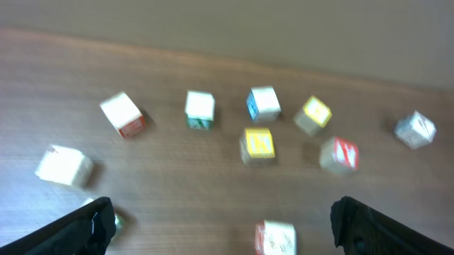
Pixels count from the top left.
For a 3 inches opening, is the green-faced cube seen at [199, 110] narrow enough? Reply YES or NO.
YES.
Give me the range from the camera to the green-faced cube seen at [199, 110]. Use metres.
0.267 metres.
